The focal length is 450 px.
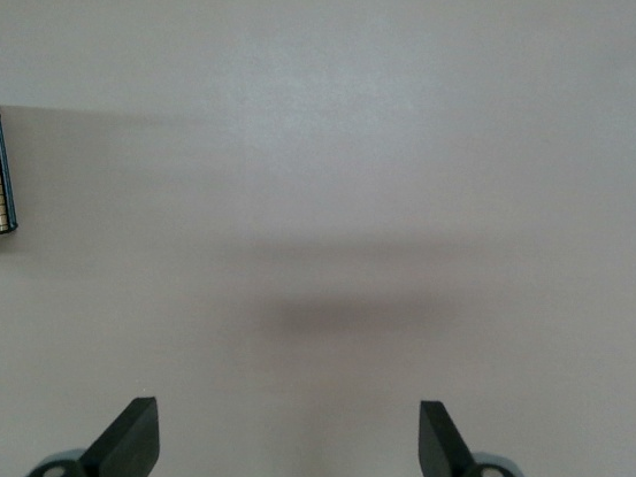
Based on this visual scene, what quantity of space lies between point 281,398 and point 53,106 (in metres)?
0.476

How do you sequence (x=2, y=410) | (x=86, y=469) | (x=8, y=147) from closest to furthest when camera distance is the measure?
(x=86, y=469) → (x=8, y=147) → (x=2, y=410)

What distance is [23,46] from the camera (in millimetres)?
544

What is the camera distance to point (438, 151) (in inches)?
21.55

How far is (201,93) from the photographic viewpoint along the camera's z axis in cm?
54.6

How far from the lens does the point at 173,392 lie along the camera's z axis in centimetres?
61.0

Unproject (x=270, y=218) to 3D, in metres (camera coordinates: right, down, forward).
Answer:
(-0.060, -0.025, 0.567)

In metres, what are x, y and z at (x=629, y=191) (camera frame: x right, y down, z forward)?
(0.388, -0.059, 0.547)

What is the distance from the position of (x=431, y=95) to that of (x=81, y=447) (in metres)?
0.677

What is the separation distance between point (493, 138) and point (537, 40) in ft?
0.396

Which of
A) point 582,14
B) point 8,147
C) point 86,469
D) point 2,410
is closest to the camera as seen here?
point 86,469

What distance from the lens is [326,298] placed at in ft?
1.908

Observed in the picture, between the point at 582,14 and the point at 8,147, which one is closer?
the point at 582,14

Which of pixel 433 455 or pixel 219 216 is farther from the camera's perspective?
pixel 219 216

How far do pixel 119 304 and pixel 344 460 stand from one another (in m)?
0.379

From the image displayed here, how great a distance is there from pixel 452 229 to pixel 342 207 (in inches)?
5.61

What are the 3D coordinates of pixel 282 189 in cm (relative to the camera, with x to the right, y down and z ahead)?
(-4.5, -6.2, 56.1)

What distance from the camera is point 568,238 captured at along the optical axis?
1.834 feet

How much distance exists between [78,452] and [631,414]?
0.778 metres

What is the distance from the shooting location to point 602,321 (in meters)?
0.574

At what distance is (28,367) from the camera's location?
611 mm

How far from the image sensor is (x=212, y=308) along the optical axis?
0.589 meters

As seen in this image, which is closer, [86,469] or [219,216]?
[86,469]
